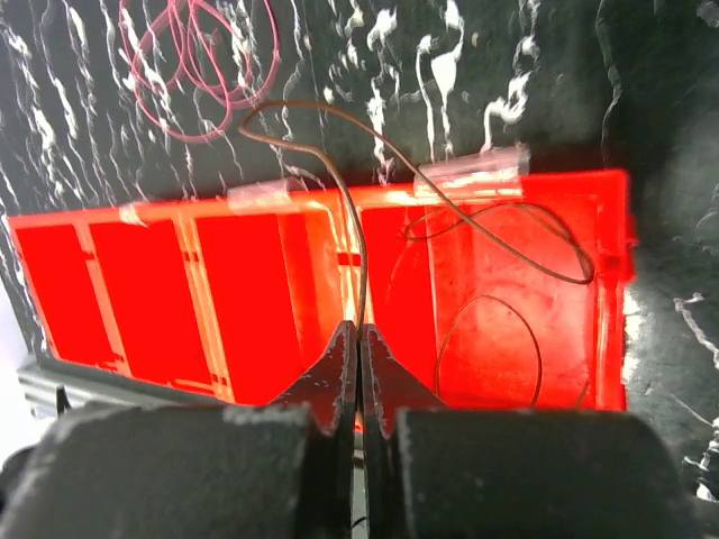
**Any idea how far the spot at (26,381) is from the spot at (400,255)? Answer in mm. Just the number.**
713

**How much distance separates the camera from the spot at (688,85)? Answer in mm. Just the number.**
198

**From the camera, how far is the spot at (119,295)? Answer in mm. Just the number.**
352

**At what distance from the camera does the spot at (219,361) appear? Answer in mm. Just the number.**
300

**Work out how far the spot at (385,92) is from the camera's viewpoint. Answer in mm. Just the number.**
269

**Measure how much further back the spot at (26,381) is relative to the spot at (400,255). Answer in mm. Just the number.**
399

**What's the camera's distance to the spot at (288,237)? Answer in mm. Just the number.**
336

